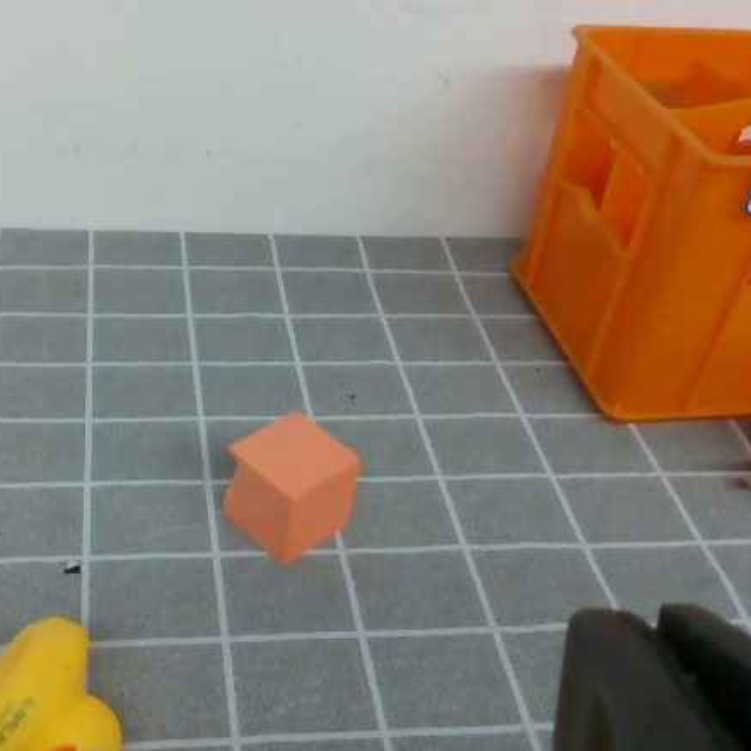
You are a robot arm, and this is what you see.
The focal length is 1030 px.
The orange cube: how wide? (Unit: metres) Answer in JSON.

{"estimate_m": 0.054}

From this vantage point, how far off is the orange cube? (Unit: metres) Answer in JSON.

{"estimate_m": 0.377}

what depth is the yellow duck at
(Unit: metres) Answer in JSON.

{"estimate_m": 0.296}

